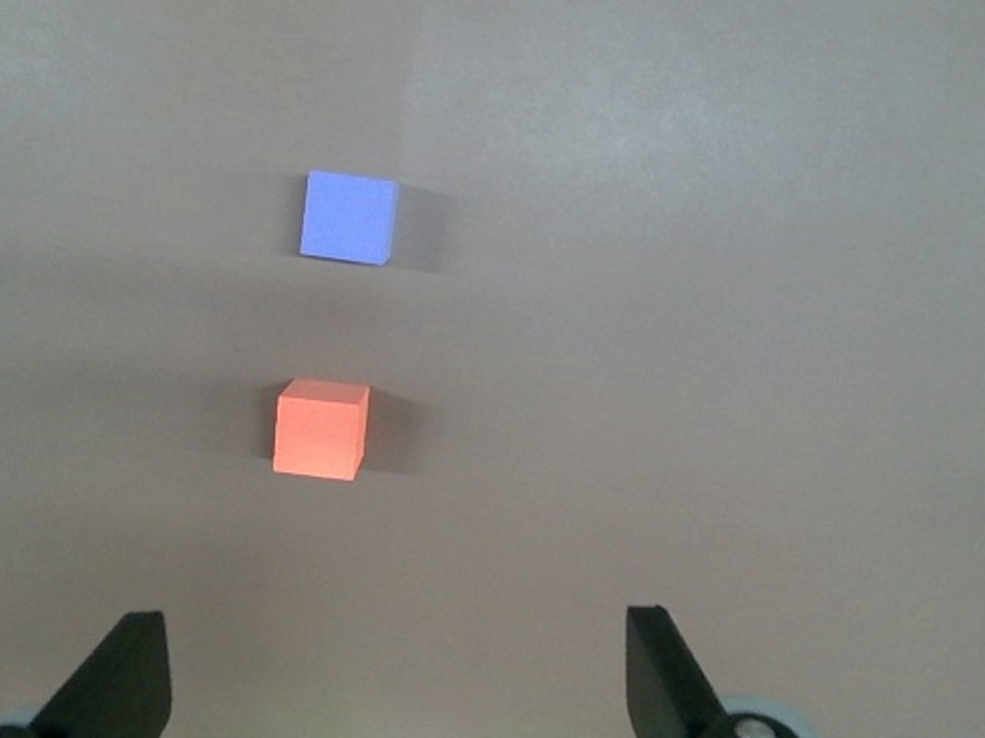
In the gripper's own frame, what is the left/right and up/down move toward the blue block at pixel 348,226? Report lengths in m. Left by 0.06 metres, then up by 0.09 metres.
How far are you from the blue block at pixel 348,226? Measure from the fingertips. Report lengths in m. 0.42 metres.
